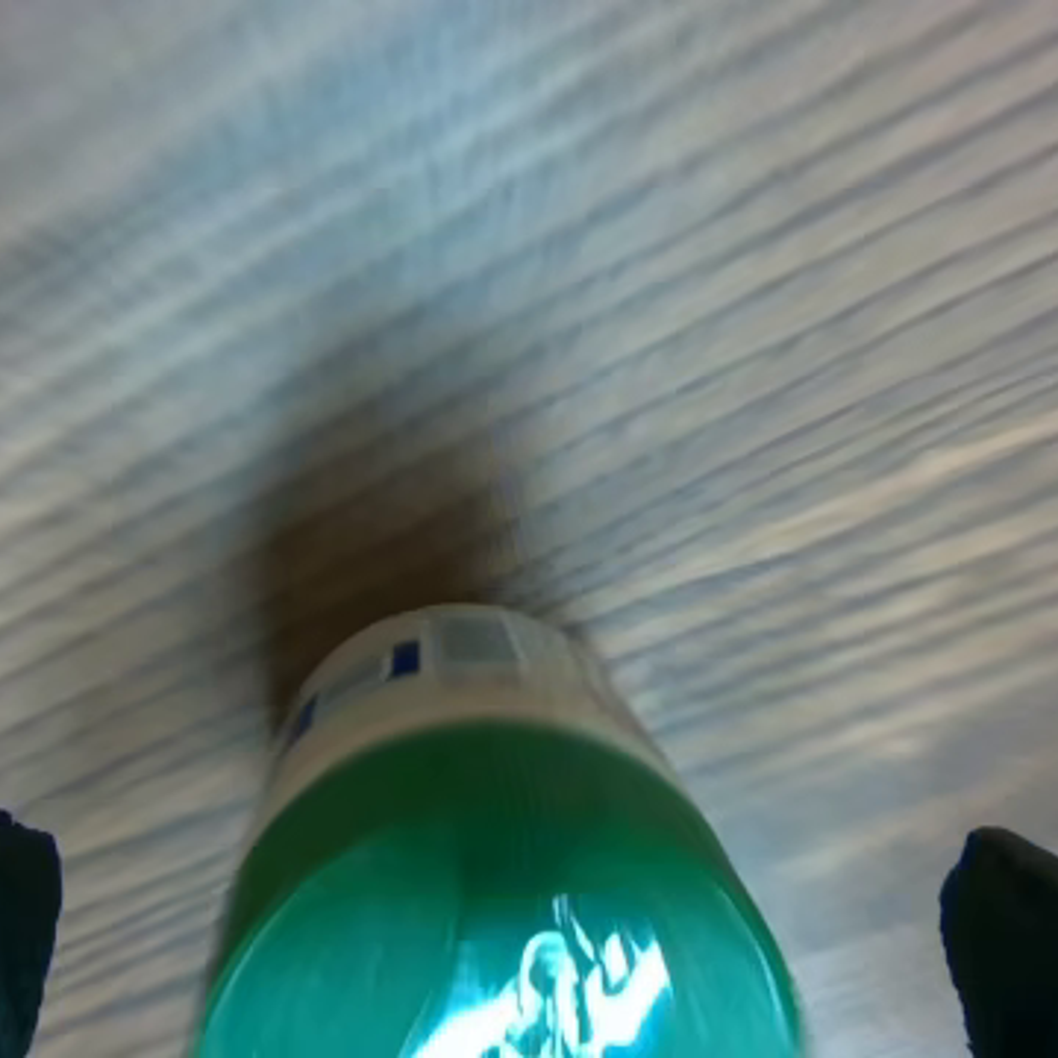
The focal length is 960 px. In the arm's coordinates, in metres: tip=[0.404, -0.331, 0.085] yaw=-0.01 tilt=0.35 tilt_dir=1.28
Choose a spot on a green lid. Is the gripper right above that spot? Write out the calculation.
Green lid: pixel (492, 900)
Where the gripper would land: (483, 869)
Error right in the image ~ 0.001 m
Error up in the image ~ -0.001 m
Image right, in the arm's axes = (cos(yaw), sin(yaw)) = (cos(-0.01), sin(-0.01)) = (1.000, -0.010)
Image up, in the arm's axes = (-sin(yaw), cos(yaw)) = (0.010, 1.000)
Move = error right * image right + error up * image up = 0.001 * (1.000, -0.010) + (-0.001) * (0.010, 1.000) = (0.001, -0.001) m
Target = tip + move = (0.404, -0.331) + (0.001, -0.001) = (0.405, -0.332) m
Length of the move = sqrt(0.001**2 + (-0.001)**2) = 0.001 m
Lined up (within 0.02 m)? 0.001 < 0.02, so yes
